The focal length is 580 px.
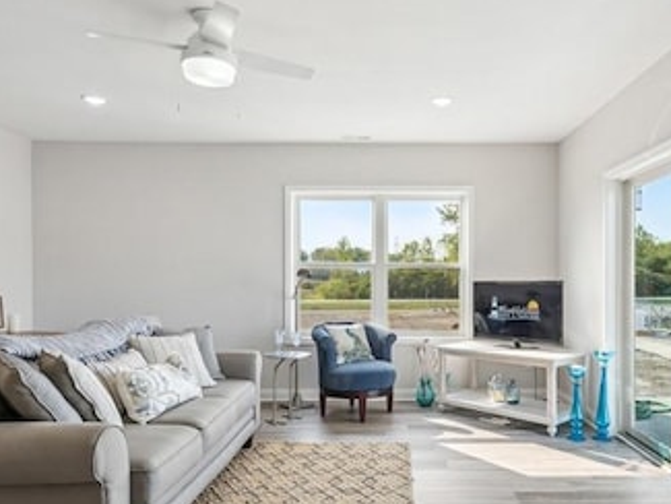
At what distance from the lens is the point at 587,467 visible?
3552 millimetres

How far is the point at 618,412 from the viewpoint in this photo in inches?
171

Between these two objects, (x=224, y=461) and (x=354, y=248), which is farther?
(x=354, y=248)

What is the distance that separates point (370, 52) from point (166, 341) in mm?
2226

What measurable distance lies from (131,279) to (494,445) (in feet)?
12.9

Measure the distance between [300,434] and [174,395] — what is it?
1.60 meters

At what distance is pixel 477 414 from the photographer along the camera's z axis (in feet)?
16.9

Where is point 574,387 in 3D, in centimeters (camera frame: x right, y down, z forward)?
(190, 107, 438)

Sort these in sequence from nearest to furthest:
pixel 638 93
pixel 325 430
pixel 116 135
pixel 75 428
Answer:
pixel 75 428 → pixel 638 93 → pixel 325 430 → pixel 116 135

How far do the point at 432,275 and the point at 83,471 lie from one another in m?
4.47

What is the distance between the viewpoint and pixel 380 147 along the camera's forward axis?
19.6 feet

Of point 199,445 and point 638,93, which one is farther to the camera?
point 638,93

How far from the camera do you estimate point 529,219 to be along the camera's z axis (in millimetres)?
5769

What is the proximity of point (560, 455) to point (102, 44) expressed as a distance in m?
3.89

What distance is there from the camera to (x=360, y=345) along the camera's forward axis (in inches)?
214

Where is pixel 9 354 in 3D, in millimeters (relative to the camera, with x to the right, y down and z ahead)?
(-1340, 436, 2562)

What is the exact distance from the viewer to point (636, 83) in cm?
388

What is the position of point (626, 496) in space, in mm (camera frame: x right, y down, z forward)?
(1633, 1369, 3026)

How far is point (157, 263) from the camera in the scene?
20.0 feet

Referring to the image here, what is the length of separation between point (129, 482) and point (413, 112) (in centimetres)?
356

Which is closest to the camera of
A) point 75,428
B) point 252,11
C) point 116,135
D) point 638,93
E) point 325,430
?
point 75,428

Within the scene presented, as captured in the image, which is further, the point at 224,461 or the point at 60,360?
the point at 224,461

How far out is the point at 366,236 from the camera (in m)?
6.14
